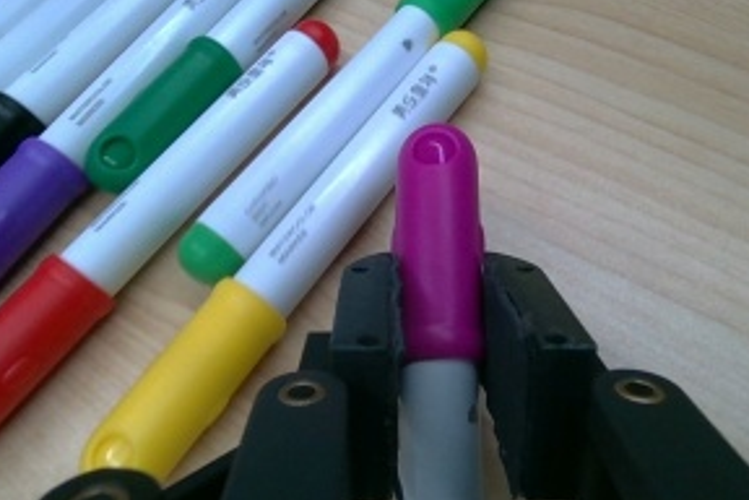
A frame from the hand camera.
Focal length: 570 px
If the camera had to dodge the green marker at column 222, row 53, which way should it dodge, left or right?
right

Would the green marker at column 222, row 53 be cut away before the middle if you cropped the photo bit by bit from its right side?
no

